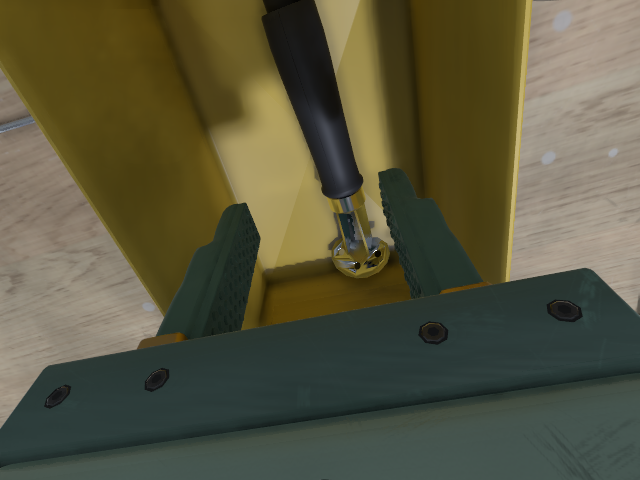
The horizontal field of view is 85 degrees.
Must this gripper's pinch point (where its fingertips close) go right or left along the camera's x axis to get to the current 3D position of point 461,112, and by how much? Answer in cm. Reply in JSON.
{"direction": "right", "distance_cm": 6.3}

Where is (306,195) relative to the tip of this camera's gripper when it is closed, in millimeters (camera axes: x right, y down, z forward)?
(-8, -18, 104)

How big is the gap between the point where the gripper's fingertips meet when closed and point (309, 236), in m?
0.124

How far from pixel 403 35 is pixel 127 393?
0.218m

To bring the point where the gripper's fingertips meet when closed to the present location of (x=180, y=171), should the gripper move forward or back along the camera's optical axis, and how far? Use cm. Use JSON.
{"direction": "forward", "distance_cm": 3.7}

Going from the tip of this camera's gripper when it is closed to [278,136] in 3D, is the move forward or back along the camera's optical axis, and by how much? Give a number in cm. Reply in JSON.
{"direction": "forward", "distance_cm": 8.1}

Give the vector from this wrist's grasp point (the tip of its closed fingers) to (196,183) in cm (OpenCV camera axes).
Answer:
(-7.1, -1.9, 5.3)

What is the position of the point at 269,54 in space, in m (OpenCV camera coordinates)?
(-0.030, -0.110, 0.206)

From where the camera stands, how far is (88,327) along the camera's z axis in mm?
335

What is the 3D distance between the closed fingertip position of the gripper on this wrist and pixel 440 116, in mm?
86

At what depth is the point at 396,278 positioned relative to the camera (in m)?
0.271

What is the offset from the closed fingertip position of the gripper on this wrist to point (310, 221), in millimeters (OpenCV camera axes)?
(-6, 0, 116)

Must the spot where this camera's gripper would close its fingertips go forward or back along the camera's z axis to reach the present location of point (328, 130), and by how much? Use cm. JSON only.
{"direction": "forward", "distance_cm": 5.2}

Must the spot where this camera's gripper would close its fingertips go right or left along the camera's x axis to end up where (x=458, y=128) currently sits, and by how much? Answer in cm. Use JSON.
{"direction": "right", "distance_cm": 6.5}

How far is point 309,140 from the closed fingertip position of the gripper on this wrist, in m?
0.075

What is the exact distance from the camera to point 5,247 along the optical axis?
284 millimetres

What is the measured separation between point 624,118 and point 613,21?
0.063 meters

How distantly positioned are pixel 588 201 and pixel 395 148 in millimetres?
158

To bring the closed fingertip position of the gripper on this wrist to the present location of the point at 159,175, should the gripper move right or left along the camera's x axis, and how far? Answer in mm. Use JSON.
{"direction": "left", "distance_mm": 76}

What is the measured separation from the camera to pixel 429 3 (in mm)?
163
